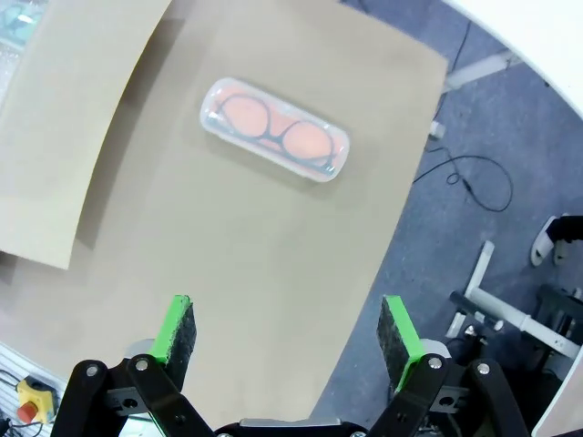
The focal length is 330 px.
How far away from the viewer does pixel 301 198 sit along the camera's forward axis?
37.0 centimetres

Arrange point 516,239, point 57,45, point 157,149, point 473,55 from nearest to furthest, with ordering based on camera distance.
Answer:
point 57,45 < point 157,149 < point 473,55 < point 516,239

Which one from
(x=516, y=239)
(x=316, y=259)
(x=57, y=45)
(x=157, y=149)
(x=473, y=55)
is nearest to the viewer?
(x=57, y=45)

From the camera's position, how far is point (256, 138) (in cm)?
34.0

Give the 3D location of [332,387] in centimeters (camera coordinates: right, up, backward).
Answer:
(18.6, -75.7, -140.3)

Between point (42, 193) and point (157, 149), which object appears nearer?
point (42, 193)

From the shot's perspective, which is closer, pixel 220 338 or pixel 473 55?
pixel 220 338

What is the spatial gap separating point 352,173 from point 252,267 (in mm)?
158

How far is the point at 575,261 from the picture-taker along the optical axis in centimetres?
153.7

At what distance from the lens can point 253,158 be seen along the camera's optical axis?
35.7cm

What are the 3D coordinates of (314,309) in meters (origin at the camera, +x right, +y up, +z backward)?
(0.027, -0.103, -0.391)

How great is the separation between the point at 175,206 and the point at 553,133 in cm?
197.6

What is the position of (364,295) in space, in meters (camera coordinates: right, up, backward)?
(0.090, -0.087, -0.396)

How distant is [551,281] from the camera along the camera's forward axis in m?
1.518

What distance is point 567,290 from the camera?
1.553 meters

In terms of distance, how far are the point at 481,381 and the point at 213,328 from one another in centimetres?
34.6

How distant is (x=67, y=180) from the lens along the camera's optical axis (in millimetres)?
282

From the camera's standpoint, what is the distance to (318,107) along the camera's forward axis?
1.174 ft

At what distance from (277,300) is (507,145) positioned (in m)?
1.538

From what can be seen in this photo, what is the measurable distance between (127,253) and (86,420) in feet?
1.057

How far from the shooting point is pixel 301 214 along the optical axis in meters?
0.373

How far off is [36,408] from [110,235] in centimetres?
48.6

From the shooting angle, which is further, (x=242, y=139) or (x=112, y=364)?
(x=112, y=364)
